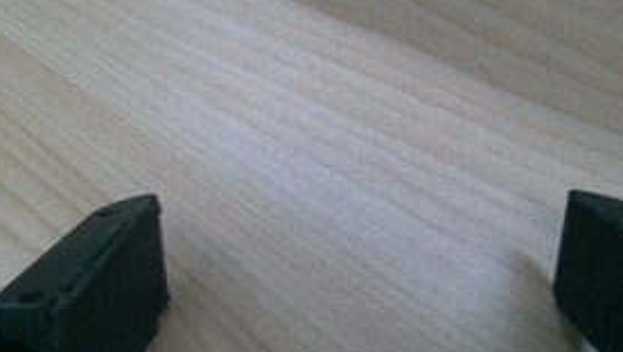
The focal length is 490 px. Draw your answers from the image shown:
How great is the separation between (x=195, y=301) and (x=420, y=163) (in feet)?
0.195

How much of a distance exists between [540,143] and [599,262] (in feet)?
0.162

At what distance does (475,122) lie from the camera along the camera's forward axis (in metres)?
0.122

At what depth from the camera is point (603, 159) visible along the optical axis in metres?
0.116

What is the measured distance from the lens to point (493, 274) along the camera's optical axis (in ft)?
0.336

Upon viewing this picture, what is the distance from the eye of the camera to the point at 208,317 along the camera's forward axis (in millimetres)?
99

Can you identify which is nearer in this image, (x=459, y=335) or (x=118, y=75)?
(x=459, y=335)

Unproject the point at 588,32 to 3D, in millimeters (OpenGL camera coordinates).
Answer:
(78, 40, -136)

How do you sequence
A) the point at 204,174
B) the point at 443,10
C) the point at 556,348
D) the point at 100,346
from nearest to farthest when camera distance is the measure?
the point at 100,346
the point at 556,348
the point at 204,174
the point at 443,10

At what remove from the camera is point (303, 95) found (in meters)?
0.127

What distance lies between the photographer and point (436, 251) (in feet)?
0.345

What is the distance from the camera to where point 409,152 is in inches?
4.63

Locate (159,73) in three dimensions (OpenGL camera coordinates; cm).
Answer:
(-4.0, 2.7, -13.1)

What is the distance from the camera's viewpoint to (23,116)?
12.4cm

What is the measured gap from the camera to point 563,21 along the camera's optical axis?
139 mm

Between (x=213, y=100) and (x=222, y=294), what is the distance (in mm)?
51

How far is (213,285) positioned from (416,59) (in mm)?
79

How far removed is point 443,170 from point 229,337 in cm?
6.1

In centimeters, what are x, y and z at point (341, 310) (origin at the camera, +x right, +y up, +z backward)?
(0.6, -2.7, -9.9)

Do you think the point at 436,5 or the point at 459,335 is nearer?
the point at 459,335

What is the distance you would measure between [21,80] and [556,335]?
142 millimetres

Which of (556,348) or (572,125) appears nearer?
(556,348)

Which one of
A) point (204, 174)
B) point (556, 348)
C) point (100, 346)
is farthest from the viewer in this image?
point (204, 174)
